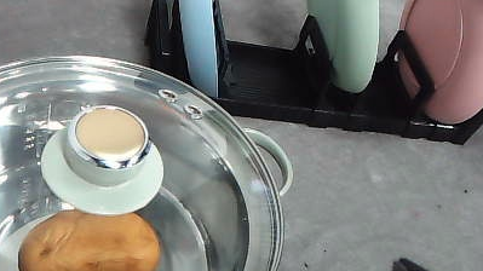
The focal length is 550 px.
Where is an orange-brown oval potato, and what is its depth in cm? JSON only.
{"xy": [74, 254], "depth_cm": 35.8}
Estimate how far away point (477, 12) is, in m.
0.554
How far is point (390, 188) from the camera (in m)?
0.614
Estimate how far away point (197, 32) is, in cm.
49.6
